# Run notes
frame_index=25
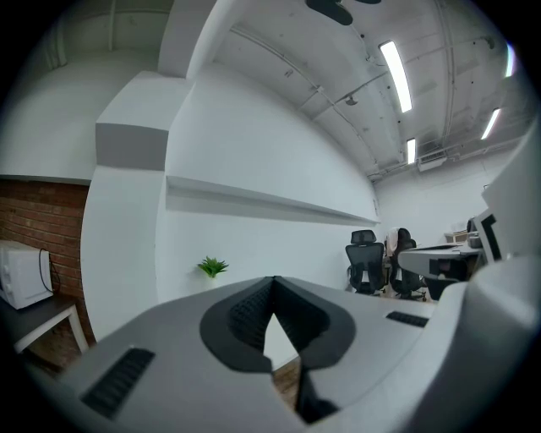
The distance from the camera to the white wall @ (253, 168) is 87.5cm.
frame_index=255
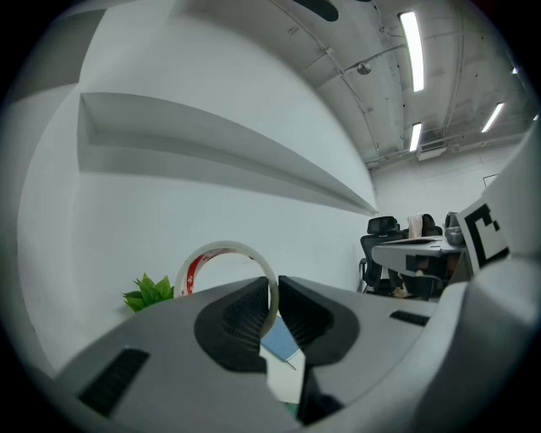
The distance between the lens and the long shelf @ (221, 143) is 40.5cm.
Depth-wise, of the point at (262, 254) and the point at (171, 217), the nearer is the point at (171, 217).
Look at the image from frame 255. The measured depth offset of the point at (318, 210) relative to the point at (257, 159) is 32.8cm.
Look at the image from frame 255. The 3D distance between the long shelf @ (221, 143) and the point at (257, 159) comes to 17.9cm.
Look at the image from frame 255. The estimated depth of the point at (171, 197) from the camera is 32.7cm.
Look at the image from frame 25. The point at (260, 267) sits 93.8cm from the camera.
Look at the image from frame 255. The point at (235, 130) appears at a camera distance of 35.6cm.
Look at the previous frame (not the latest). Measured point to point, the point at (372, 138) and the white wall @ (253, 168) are 286.9cm apart.
